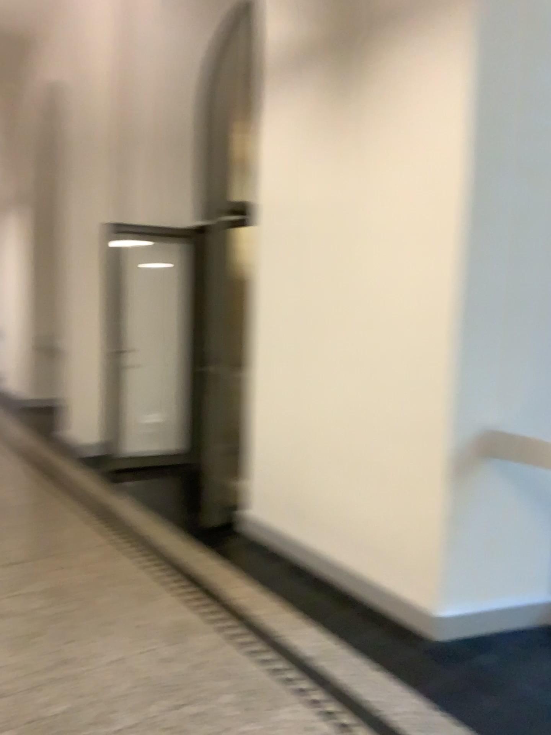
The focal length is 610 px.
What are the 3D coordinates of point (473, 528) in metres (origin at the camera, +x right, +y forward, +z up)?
(0.90, 2.81, -0.75)

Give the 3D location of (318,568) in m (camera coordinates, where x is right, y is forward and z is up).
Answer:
(0.23, 3.34, -1.10)

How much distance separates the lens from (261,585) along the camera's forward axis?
10.5 feet

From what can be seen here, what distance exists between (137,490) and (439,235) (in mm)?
3077

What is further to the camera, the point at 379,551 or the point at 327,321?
the point at 327,321

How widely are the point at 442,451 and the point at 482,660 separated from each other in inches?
34.5

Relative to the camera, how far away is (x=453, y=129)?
261cm

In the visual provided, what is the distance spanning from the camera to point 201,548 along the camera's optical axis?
3.72 m

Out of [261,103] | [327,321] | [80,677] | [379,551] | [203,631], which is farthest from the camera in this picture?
[261,103]

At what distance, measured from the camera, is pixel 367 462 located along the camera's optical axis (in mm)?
3068

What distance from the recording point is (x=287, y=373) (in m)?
3.60

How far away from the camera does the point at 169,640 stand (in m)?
2.65

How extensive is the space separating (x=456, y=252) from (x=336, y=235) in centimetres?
78

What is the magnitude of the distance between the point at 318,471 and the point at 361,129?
5.87 ft

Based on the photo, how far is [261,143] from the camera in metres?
3.72

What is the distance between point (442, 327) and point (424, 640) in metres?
1.38

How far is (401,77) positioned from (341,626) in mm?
2526

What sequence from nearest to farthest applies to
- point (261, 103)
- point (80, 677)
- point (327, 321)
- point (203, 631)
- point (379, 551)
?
point (80, 677), point (203, 631), point (379, 551), point (327, 321), point (261, 103)

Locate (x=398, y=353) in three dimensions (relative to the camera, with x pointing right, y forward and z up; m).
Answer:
(0.57, 2.88, 0.06)

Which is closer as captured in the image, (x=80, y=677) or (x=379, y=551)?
(x=80, y=677)

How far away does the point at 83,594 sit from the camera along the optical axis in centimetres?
305

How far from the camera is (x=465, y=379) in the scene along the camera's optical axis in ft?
8.70

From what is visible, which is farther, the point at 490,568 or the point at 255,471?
the point at 255,471
